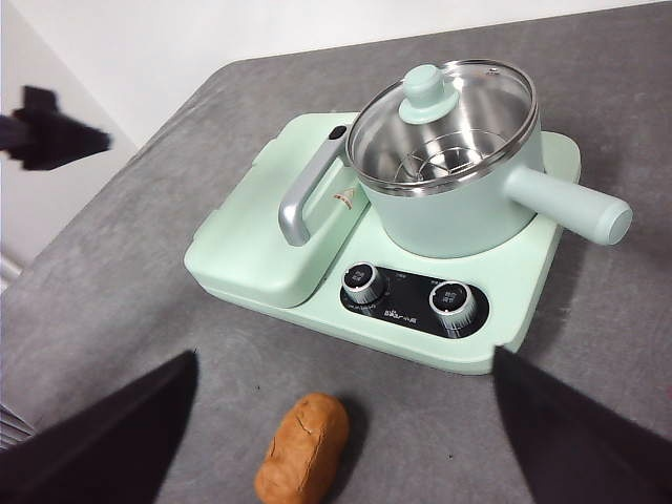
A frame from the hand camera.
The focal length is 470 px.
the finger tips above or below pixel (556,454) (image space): above
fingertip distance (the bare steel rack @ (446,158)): 290 mm
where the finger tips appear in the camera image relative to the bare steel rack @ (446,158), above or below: below
